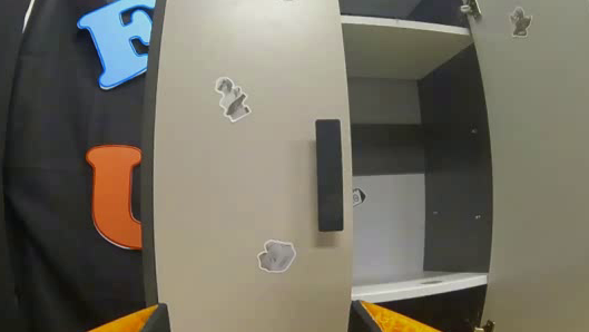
Does pixel x=532, y=193 lie beyond 90cm of the camera? (yes/no)

No.

What's the distance to pixel x=398, y=249 from the camera position? Use a full sentence.

The z-distance from the camera to pixel x=398, y=249 is 77.5cm.

Which lies at a shorter distance from the camera: pixel x=242, y=83 or pixel x=458, y=105? Use a full sentence.

In the comparison between pixel x=242, y=83 and pixel x=458, y=105, the closer to the camera is pixel x=242, y=83.

Work out how far pixel x=452, y=260 is from the camera's viewpoint. Use a full sentence.

From the lens, pixel x=452, y=260 is about 64.4cm away.

Depth estimate for pixel x=488, y=220, please. Use a full sentence.

By my estimate, pixel x=488, y=220 is 52.5cm from the camera.

What's the z-distance of pixel x=101, y=179 from the camera? Use a full sentence.

Pixel x=101, y=179 has a depth from the camera of 84.1cm.

